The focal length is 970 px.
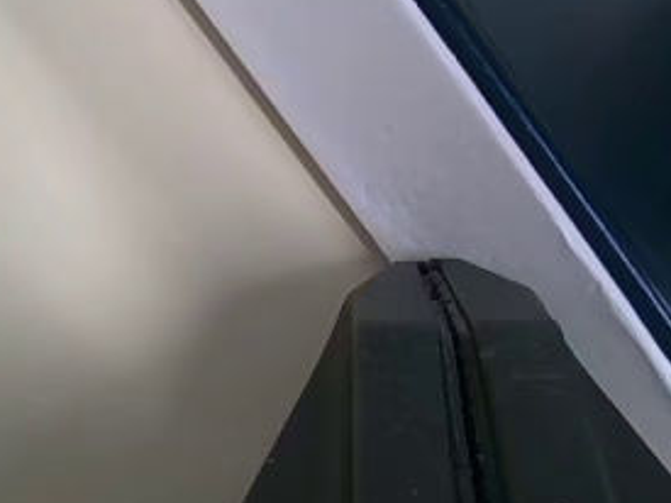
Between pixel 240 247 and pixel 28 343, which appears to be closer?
pixel 28 343

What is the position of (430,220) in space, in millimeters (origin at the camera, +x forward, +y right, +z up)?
(100, 10, 3)

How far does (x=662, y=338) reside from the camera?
0.309 feet

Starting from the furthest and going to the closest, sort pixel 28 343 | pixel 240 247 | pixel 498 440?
1. pixel 240 247
2. pixel 28 343
3. pixel 498 440

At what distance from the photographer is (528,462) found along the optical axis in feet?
0.21

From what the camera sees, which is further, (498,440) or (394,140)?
(394,140)

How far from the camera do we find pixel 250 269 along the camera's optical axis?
0.11 m

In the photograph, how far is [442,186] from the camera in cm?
9.7

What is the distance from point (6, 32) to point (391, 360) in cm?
5.7

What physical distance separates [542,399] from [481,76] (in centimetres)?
3.7

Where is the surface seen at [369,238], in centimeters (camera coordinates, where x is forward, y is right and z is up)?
(11.2, 0.4, 0.2)

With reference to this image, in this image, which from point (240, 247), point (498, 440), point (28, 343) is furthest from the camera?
point (240, 247)

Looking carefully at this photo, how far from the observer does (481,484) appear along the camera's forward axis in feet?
0.21

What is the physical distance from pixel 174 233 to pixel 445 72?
1.34 inches

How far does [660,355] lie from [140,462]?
1.98 inches

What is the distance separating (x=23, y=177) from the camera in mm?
95

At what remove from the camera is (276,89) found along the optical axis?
0.10 m

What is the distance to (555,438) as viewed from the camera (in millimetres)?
66

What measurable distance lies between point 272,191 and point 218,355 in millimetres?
22

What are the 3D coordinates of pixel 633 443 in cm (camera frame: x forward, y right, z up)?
(6.8, 2.1, -1.3)

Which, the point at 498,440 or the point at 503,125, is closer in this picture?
the point at 498,440

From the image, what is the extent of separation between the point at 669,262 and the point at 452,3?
0.115ft

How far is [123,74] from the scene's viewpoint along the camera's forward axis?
0.353 feet
